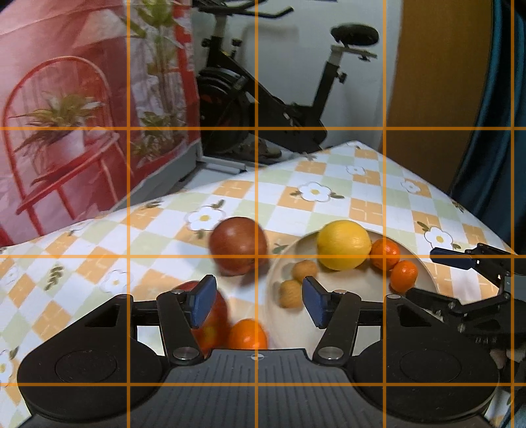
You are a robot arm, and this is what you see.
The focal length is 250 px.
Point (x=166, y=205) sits 38 centimetres from the camera.
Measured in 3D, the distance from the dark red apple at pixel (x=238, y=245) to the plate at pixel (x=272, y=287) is 5 centimetres.
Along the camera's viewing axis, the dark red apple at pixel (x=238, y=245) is 25 centimetres out.
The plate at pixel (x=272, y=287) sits 24 centimetres from the camera.
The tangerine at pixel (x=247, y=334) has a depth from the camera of 19 centimetres.
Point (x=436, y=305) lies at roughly 17 centimetres from the camera.
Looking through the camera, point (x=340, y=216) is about 35 centimetres away.
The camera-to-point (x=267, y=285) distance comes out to 23 centimetres.
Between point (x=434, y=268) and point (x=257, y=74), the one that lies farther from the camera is point (x=257, y=74).
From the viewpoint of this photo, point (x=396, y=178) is 43 centimetres away.
